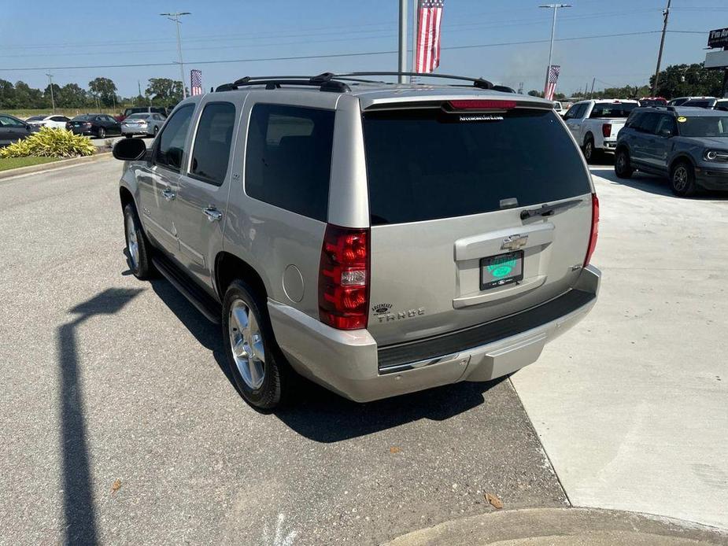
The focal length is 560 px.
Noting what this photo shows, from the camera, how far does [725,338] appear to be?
4.59 meters

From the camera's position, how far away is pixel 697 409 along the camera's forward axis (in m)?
3.56

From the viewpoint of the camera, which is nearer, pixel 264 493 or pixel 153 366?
pixel 264 493

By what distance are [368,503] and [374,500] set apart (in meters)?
0.03

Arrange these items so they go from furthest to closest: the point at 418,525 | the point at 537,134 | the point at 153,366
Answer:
the point at 153,366, the point at 537,134, the point at 418,525

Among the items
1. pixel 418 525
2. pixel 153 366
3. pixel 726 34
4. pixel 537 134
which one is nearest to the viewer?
pixel 418 525

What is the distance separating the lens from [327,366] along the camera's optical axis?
274cm

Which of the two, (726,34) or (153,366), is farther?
(726,34)

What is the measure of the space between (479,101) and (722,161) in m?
9.86

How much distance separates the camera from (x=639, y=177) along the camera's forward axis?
14.2 m

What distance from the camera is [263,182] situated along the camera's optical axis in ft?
10.4

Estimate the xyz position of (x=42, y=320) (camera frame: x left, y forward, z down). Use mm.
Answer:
(2853, 4961, 422)

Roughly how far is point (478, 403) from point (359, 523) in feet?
4.40

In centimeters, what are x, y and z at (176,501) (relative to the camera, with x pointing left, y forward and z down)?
(93, 279, 114)

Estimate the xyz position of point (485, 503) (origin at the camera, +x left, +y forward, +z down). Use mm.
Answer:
(-606, 2797, 1150)

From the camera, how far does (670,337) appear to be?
462cm

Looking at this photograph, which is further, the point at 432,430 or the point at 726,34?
the point at 726,34

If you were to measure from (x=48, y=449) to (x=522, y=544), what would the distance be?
258 cm

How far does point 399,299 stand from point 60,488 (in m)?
1.99

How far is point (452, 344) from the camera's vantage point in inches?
113

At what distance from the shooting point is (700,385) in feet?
12.6

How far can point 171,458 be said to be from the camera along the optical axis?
311 centimetres

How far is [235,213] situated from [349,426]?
4.81ft
